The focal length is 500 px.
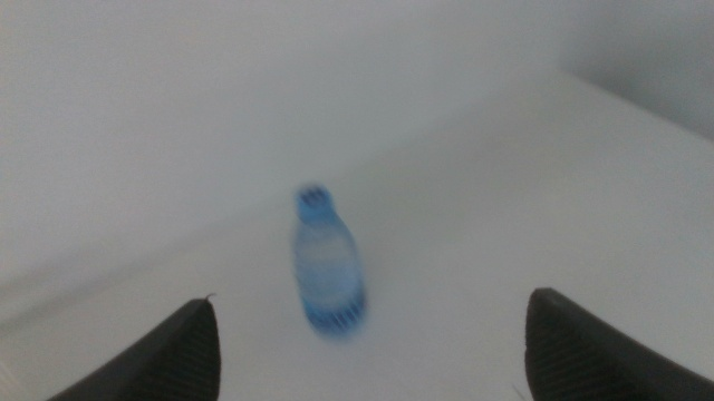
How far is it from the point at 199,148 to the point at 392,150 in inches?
11.06

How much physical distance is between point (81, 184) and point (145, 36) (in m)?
0.168

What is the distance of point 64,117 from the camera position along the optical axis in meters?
0.474

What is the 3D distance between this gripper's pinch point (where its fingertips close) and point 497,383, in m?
0.384

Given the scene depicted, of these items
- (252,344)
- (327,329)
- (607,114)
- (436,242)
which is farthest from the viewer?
(607,114)

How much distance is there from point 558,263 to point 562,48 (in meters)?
0.425

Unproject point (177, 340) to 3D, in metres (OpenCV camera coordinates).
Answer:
(-0.034, 0.025, 0.093)

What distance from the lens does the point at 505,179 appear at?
26.36 inches

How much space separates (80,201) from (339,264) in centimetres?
29.4

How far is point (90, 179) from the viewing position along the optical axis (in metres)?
0.522

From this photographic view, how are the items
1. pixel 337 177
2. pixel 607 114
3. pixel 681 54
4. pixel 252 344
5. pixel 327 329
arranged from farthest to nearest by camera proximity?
pixel 681 54, pixel 607 114, pixel 337 177, pixel 252 344, pixel 327 329

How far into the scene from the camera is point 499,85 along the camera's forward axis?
0.781 meters

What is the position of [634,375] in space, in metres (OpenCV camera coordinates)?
(0.042, 0.027, 0.078)

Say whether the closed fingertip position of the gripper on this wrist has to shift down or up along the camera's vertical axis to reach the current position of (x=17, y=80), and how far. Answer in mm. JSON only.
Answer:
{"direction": "up", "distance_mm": 135}

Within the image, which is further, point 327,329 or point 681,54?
point 681,54

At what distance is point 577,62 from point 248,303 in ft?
2.204

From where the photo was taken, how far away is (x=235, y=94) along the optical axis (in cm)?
55.3

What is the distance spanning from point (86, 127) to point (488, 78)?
54.0 cm

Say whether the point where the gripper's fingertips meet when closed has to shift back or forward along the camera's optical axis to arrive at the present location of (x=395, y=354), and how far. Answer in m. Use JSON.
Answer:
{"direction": "forward", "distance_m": 0.374}

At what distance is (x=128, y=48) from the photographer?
1.543ft

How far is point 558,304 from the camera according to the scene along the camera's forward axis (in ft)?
0.342

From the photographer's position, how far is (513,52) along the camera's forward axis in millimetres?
757

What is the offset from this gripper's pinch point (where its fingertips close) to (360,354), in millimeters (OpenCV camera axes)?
(-5, 120, 378)

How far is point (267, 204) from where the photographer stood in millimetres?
663

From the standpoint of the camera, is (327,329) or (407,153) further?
(407,153)

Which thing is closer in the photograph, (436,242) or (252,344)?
(252,344)

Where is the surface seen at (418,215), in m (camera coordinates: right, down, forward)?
(0.071, 0.015, 0.635)
